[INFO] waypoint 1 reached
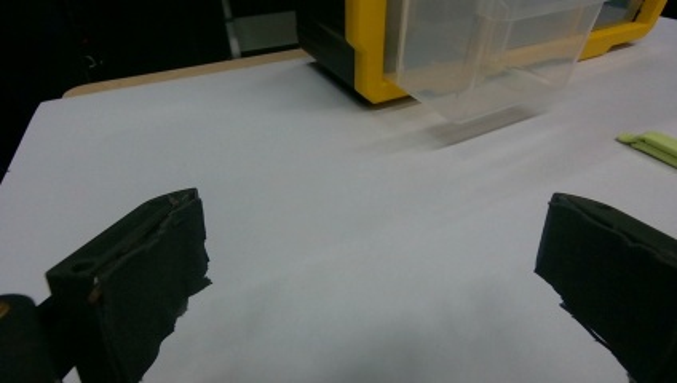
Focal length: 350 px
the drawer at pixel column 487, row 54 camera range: 20.5 centimetres
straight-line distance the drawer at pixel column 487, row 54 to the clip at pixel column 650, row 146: 14.0 centimetres
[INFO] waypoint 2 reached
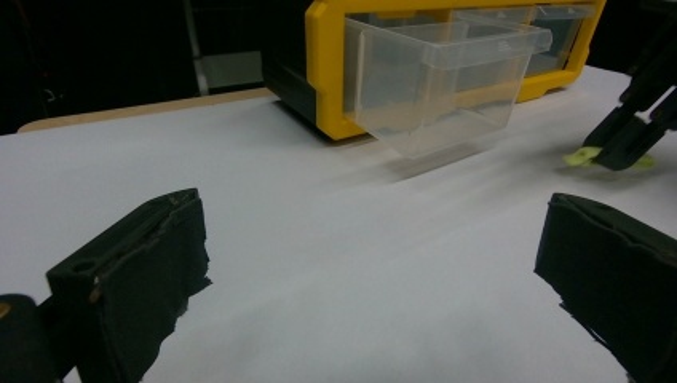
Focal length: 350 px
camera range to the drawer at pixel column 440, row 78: 22.2 centimetres
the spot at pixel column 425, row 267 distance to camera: 19.3 centimetres
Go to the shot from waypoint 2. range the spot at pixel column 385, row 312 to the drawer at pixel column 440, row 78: 14.8 centimetres
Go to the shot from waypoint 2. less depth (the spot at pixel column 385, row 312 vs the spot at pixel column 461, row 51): The spot at pixel column 385, row 312
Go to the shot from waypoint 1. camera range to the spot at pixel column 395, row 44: 25.7 centimetres
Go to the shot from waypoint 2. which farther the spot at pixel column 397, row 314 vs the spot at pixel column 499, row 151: The spot at pixel column 499, row 151
